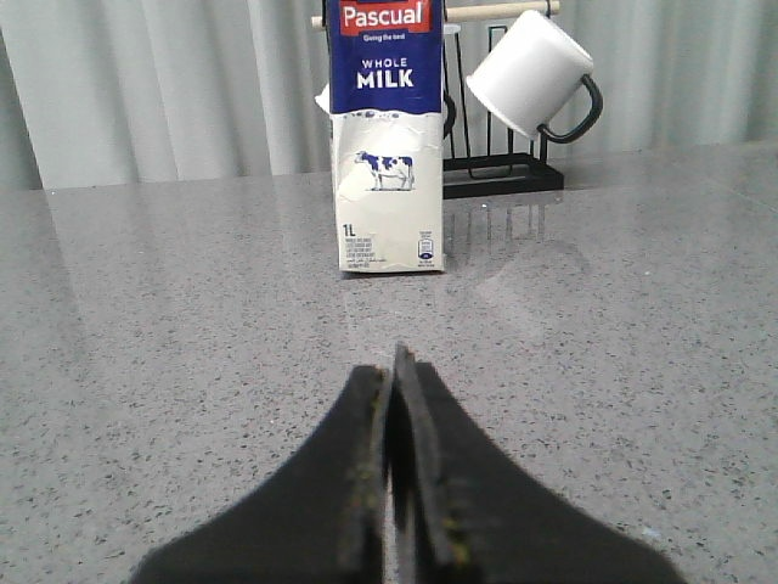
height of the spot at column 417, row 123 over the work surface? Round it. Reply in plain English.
Relative to the work surface, the height of the spot at column 417, row 123 is 11 cm.

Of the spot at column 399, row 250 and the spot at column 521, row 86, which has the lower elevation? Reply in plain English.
Of the spot at column 399, row 250 and the spot at column 521, row 86, the spot at column 399, row 250 is lower.

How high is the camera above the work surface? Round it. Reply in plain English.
The lens's height over the work surface is 16 cm.

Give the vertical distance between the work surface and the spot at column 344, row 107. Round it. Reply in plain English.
Measured up from the work surface, the spot at column 344, row 107 is at 12 cm.

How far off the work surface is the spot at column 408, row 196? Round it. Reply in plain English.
Measured up from the work surface, the spot at column 408, row 196 is at 6 cm.

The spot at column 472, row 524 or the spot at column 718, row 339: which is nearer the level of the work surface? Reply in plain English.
Of the spot at column 472, row 524 and the spot at column 718, row 339, the spot at column 718, row 339 is lower.

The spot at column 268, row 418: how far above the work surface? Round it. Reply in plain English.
Measured up from the work surface, the spot at column 268, row 418 is at 0 cm.

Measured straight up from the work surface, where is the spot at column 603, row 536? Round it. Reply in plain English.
The spot at column 603, row 536 is 11 cm above the work surface.

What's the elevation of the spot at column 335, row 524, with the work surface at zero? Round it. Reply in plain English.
Measured up from the work surface, the spot at column 335, row 524 is at 11 cm.

